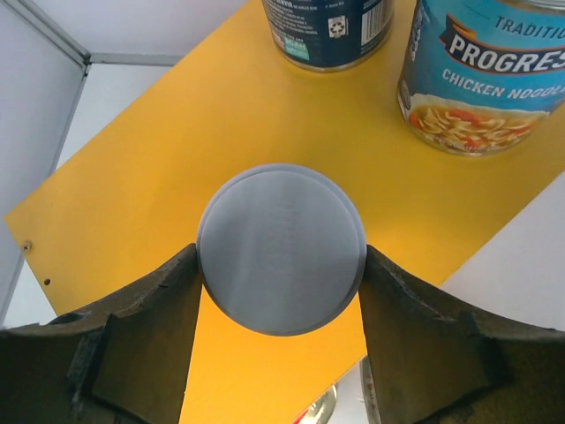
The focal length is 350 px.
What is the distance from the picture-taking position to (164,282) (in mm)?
99

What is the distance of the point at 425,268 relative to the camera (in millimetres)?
193

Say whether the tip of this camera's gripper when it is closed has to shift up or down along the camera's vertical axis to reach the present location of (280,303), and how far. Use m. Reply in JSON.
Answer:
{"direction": "down", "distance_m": 0.018}

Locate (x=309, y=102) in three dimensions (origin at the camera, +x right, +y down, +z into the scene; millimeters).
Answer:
(16, -73, 231)

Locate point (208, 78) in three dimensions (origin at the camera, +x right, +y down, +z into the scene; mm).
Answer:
(-56, -98, 251)

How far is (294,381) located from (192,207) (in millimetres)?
124

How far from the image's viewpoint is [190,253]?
0.420ft

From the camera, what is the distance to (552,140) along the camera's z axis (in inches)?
7.71

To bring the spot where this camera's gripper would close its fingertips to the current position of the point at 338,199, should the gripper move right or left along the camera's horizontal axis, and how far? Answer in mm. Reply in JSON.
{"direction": "right", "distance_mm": 21}

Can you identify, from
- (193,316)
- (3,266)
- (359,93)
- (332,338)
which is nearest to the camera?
(193,316)

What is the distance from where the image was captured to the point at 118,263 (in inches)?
9.00

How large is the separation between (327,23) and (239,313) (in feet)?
0.521

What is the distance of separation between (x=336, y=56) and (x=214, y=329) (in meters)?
0.184

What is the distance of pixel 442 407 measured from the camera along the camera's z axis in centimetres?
7.2

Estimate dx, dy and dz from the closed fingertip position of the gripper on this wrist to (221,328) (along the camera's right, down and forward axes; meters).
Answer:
(-0.037, 0.053, 0.056)

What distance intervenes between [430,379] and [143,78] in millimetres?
782

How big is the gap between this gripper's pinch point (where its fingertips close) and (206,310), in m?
0.087

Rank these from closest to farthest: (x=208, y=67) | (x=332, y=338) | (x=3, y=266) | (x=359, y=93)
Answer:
(x=332, y=338) → (x=359, y=93) → (x=208, y=67) → (x=3, y=266)

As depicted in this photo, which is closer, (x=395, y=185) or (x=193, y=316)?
(x=193, y=316)

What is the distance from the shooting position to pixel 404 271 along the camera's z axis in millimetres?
109

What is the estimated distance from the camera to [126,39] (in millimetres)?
692

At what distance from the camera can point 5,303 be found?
650mm

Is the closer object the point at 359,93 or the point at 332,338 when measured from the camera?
the point at 332,338

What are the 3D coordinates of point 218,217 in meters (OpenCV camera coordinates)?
(-0.025, 0.002, 0.130)

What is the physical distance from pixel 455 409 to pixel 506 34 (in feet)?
0.381

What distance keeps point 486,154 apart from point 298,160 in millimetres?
110

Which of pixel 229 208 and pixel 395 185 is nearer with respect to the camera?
pixel 229 208
